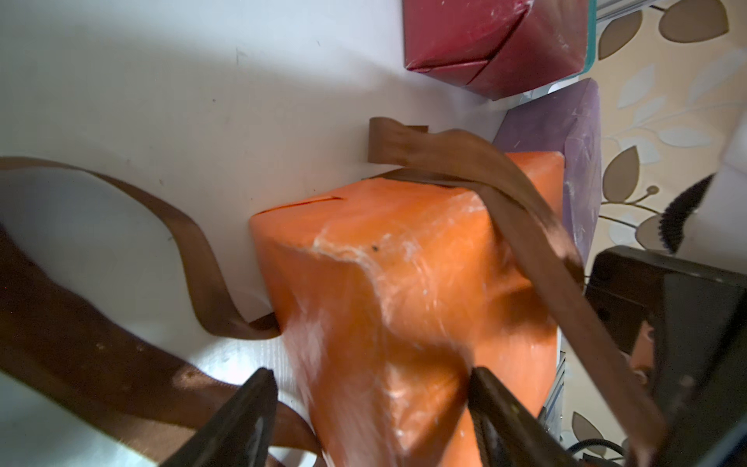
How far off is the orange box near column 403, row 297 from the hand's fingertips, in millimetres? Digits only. 38
